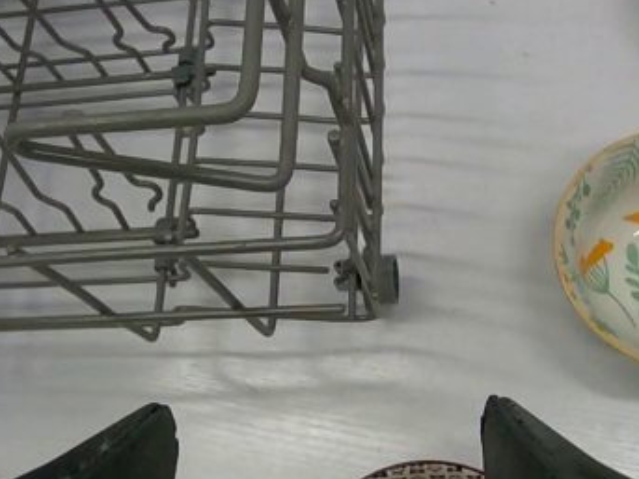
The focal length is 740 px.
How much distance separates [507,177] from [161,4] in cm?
23.7

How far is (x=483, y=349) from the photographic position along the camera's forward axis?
0.38 m

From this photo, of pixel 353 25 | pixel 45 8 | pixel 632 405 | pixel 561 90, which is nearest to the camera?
pixel 353 25

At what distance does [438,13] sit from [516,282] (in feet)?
0.59

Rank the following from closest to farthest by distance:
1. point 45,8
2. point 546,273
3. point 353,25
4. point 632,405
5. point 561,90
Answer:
point 353,25, point 632,405, point 546,273, point 561,90, point 45,8

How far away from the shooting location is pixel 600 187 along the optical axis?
1.187 ft

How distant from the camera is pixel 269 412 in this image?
1.287 feet

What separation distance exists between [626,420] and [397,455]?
117mm

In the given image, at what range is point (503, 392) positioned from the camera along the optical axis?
371 millimetres

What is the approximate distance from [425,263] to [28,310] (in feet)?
0.75

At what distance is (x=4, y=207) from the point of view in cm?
42.9

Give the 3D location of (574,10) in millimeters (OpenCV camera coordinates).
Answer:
(153, -136, 449)

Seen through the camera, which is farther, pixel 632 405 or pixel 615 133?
pixel 615 133

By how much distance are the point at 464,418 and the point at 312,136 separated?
0.575 ft

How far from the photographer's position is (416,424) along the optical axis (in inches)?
14.74

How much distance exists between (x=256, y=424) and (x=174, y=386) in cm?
5.3

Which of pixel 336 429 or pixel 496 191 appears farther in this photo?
pixel 496 191

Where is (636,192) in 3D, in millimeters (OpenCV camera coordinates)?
(162, -24, 373)

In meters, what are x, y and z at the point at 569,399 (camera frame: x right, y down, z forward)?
(0.127, 0.081, 0.363)

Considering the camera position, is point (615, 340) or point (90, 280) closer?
point (615, 340)

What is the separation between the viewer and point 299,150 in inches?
16.47

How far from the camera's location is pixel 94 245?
42.7cm

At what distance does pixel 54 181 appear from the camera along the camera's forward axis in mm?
448
